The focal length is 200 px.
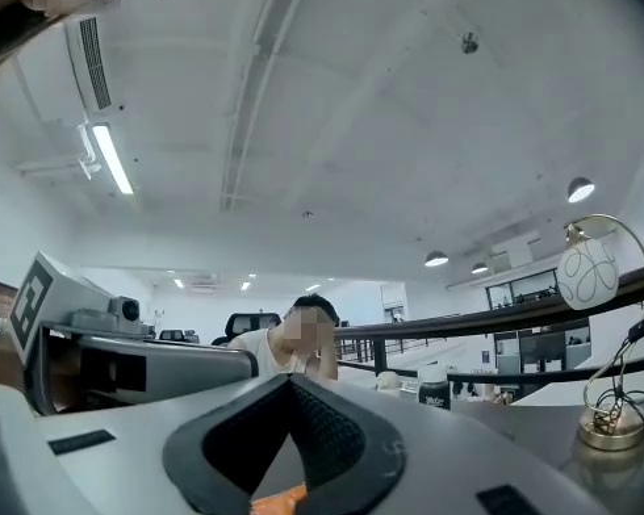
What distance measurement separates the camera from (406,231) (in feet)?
15.948

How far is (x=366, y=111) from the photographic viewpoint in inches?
94.04

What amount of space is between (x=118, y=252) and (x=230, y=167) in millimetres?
2582

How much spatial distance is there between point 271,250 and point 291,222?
0.707 meters

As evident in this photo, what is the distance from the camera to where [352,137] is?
2.724 metres

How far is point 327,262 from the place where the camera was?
4.123 metres

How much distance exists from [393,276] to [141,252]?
534.5 centimetres

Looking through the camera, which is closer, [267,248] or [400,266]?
[267,248]

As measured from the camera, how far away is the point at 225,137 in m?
2.228

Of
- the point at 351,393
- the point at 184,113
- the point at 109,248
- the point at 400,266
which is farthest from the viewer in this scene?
the point at 400,266

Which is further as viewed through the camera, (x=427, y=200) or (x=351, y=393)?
(x=427, y=200)

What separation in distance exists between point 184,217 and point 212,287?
227.3 centimetres

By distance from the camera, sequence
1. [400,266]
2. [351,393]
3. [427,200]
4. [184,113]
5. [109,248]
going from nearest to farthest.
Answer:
[351,393] → [184,113] → [109,248] → [427,200] → [400,266]

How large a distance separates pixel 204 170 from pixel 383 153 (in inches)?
109.22

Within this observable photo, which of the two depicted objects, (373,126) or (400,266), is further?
(400,266)

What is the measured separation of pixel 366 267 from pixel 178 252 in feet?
12.598

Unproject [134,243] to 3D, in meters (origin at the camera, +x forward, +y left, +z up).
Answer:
(2.690, 3.343, 0.354)

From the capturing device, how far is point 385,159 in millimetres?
3126

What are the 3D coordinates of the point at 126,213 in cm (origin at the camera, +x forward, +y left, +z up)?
(268.4, 358.1, 95.7)

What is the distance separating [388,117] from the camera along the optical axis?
248.9cm

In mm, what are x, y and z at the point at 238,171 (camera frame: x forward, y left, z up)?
(2806, 1238, 1354)

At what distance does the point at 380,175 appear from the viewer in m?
3.421

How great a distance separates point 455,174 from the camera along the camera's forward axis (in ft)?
10.958
